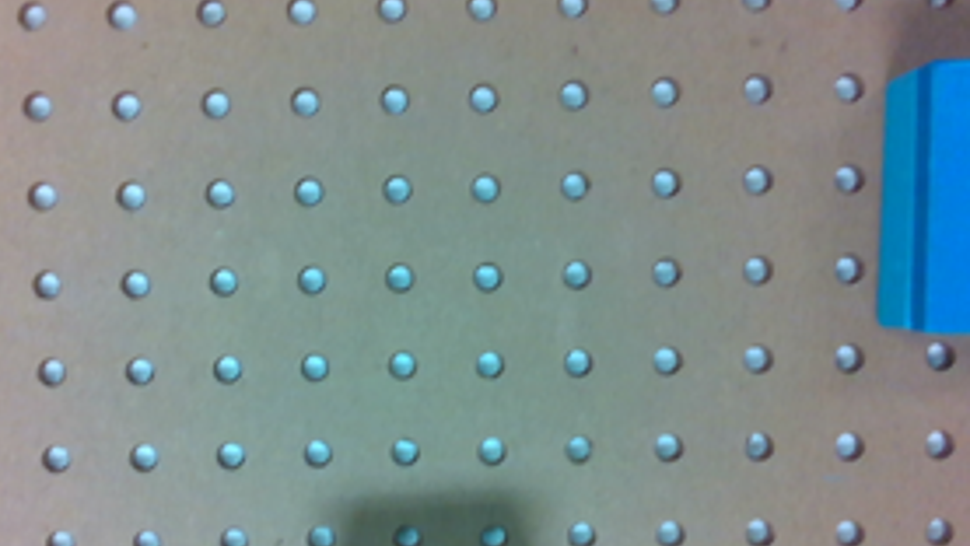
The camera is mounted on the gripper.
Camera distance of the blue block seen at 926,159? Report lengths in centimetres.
27.2

